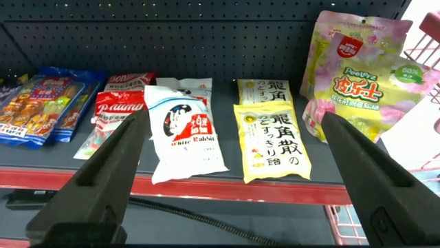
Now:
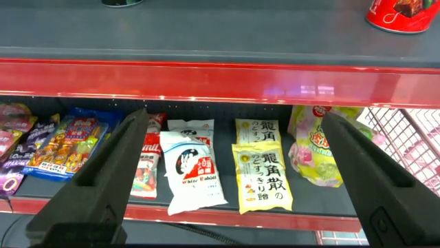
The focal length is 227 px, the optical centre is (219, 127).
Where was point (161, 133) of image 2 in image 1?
[146, 87]
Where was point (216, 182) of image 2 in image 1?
[215, 144]
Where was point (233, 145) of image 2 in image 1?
[235, 106]
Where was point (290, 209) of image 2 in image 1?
[308, 176]
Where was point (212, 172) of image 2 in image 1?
[209, 132]
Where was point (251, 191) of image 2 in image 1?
[258, 155]
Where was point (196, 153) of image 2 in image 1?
[189, 109]
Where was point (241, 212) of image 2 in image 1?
[246, 181]
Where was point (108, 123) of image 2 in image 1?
[85, 83]
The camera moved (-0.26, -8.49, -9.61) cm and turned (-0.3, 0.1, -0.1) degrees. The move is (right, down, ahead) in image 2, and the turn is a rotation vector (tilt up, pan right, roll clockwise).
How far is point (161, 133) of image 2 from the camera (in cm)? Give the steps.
In image 1: (146, 87)
Lens distortion: small
With the camera's turn undone = (146, 87) rotated by (0.3, -0.1, 0.1) degrees = (146, 86)
Parallax in y = 86 - 133 = -47 px
Pixels from centre = 86 - 127 = -41 px
Depth = (focal length * move down - pixels from centre * move ahead) / parallax = (227 * (-8.49) - (-41) * (-9.61)) / (-47) = (-1927.23 - 394.01) / (-47) = -2321.24 / (-47) = 49.4 cm
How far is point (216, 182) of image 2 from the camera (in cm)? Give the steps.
In image 1: (215, 144)
Lens distortion: small
With the camera's turn undone = (215, 144) rotated by (0.3, -0.1, 0.1) degrees = (215, 143)
Parallax in y = 143 - 182 = -39 px
Pixels from centre = 143 - 127 = 16 px
Depth = (focal length * move down - pixels from centre * move ahead) / parallax = (227 * (-8.49) - 16 * (-9.61)) / (-39) = (-1927.23 - (-153.76)) / (-39) = -1773.47 / (-39) = 45.5 cm
